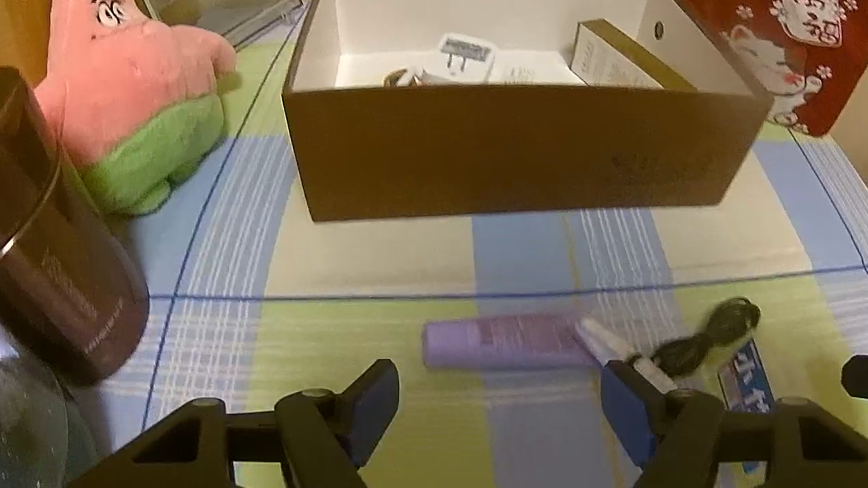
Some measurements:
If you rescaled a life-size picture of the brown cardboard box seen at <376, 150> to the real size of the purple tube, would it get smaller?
yes
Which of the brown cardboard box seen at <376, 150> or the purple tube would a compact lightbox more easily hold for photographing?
the purple tube
